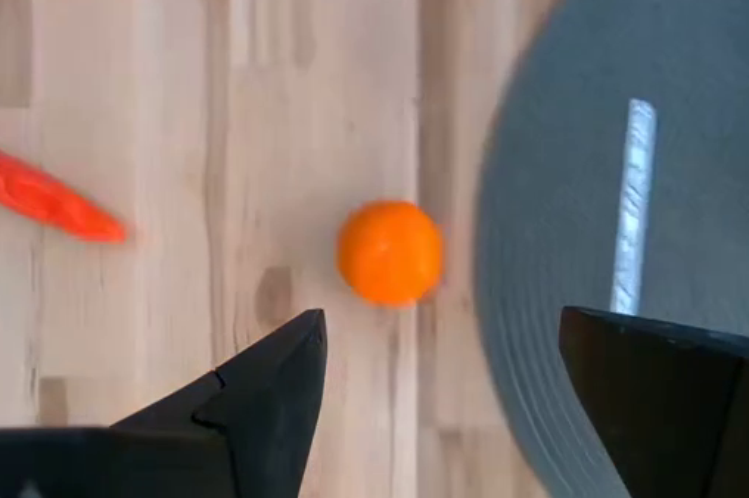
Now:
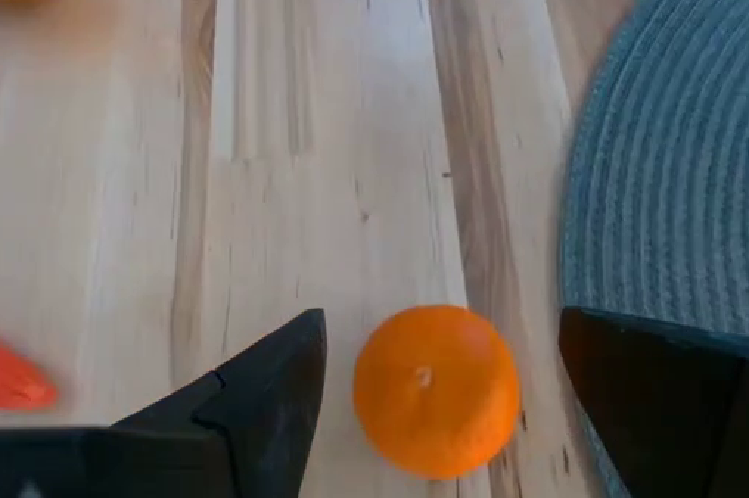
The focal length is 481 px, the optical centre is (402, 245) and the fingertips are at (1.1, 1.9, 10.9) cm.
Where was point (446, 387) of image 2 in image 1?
[396, 254]
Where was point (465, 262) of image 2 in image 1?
[419, 169]
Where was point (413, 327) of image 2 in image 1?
[378, 217]
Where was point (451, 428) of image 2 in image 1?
[396, 278]
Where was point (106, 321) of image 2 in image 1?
[154, 183]
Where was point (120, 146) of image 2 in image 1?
[152, 42]
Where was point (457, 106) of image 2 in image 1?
[429, 45]
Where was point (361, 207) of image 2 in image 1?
[349, 119]
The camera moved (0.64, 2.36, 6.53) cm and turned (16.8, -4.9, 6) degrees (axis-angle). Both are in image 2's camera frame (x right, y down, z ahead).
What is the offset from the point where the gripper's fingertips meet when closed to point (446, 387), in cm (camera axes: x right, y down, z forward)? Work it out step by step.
In image 1: (396, 254)
Lens distortion: small
Corrected for the turn = (396, 254) rotated by (-16.8, 4.9, -6) degrees = (447, 399)
Shift in y = 399 - 387 = 12 px
Pixels from centre = 399 - 245 = 154 px
Depth = (focal length * move down - pixels from centre * move ahead) / shift = (481 * 2.36 - 154 * 6.53) / 12 = (1135.16 - 1005.62) / 12 = 129.54 / 12 = 10.8 cm
Right of the camera = (x - centre x) * depth / focal length = (446 - 402) * 10.8 / 481 = 1.0 cm
Down from the camera = (y - centre y) * depth / focal length = (387 - 245) * 10.8 / 481 = 3.2 cm
From the fingertips = (right, down, depth) - fingertips = (1.0, 3.2, 10.8) - (1.1, 1.9, 10.9) = (-0.1, 1.3, -0.1) cm
Between the fingers? maybe
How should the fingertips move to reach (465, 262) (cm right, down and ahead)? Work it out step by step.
In image 1: (419, 169)
Lens distortion: small
Corrected for the turn = (419, 169) rotated by (-16.8, 4.9, -6) degrees = (460, 307)
Shift in y = 307 - 262 = 45 px
Pixels from centre = 307 - 245 = 62 px
Depth = (focal length * move down - pixels from centre * move ahead) / shift = (481 * 2.36 - 62 * 6.53) / 45 = (1135.16 - 404.86) / 45 = 730.3 / 45 = 16.2 cm
Right of the camera = (x - centre x) * depth / focal length = (465 - 402) * 16.2 / 481 = 2.1 cm
Down from the camera = (y - centre y) * depth / focal length = (262 - 245) * 16.2 / 481 = 0.6 cm
From the fingertips = (right, down, depth) - fingertips = (2.1, 0.6, 16.2) - (1.1, 1.9, 10.9) = (1.0, -1.3, 5.3) cm
Between the fingers? no
